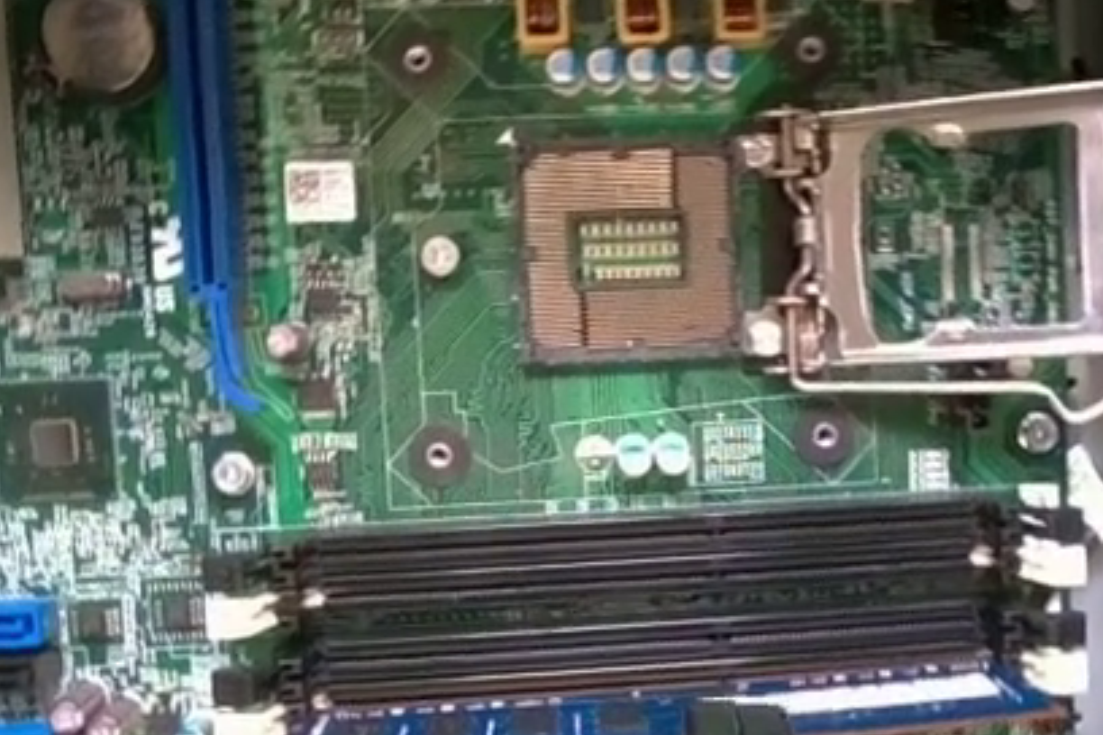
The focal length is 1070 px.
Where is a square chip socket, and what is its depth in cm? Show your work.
Location: (636, 247)
Edge pixels: (623, 148), (634, 361)
Span in pixels = sqrt((634 - 623)^2 + (361 - 148)^2) = 213 px
Actual span: about 4.0 cm
Distance = focal length * actual span / span in pixels = 1070 * 4.0 / 213 = 20.1 cm
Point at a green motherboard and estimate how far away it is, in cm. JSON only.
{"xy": [469, 420], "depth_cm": 20.5}
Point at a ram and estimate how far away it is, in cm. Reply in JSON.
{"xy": [660, 720], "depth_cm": 19.5}
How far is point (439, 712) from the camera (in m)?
0.197
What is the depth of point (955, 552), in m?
0.208
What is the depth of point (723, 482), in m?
0.210
